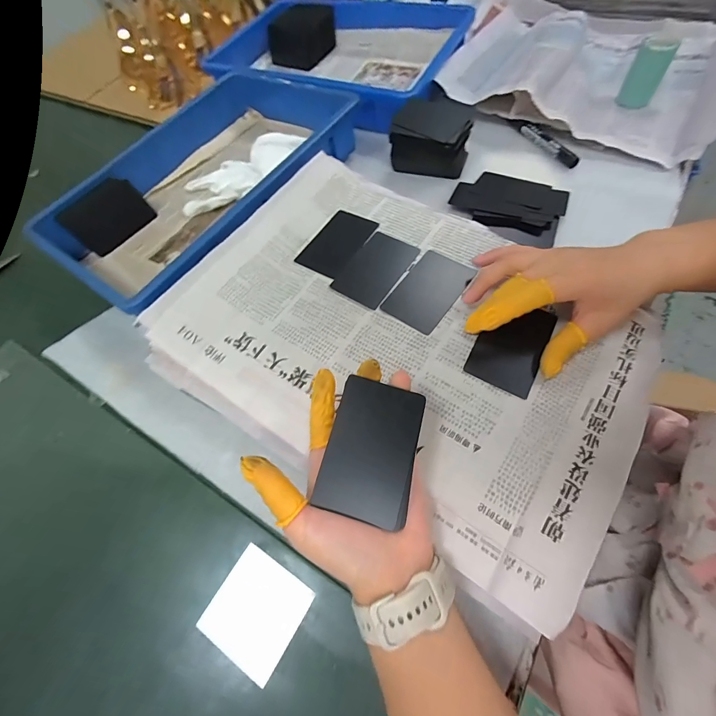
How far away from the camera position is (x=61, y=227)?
1.425ft

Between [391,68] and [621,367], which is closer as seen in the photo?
[621,367]

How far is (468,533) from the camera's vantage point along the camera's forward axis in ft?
0.792

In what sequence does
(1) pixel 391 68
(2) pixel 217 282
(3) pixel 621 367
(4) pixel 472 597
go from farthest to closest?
1. (1) pixel 391 68
2. (2) pixel 217 282
3. (3) pixel 621 367
4. (4) pixel 472 597

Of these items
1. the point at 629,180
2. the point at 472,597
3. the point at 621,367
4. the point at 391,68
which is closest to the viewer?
the point at 472,597

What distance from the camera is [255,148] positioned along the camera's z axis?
1.511 feet

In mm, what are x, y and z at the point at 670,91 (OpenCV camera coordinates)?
(414, -354, 467)

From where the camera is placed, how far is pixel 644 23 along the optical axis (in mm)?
545

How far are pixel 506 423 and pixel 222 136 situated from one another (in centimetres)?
56.1

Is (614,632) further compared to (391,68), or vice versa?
(391,68)

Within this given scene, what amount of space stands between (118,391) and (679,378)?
111.4 centimetres

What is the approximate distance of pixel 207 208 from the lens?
466 millimetres

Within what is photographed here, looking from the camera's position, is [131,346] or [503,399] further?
[131,346]

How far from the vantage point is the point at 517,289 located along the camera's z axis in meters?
0.265

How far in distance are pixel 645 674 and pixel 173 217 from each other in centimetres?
62.1

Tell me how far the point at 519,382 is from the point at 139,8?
0.944 metres

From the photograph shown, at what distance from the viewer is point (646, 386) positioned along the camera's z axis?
0.920 ft

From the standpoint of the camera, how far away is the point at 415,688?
0.196 m

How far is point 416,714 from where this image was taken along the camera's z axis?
7.52 inches

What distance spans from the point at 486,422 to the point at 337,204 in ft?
0.913

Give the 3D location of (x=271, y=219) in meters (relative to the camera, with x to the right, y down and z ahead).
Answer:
(-0.092, -0.147, 0.372)

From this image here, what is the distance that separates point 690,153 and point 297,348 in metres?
0.484

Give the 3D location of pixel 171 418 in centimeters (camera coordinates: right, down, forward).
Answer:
(-17.8, 5.8, 33.5)
